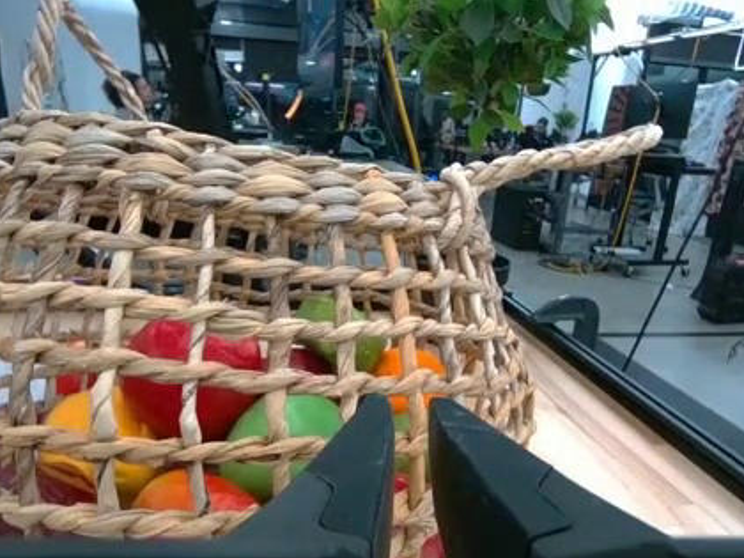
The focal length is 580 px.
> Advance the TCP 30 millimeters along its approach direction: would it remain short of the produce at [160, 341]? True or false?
True
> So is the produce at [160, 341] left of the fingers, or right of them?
Left
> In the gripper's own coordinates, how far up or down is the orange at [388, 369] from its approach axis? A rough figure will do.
Down: 4 centimeters
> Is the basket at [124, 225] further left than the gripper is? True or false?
True
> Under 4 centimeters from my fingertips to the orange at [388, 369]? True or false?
False
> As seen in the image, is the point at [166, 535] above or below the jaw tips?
Below
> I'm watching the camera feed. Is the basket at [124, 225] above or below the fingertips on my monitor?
Above
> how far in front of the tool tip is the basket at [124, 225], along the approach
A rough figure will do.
Approx. 9 centimeters
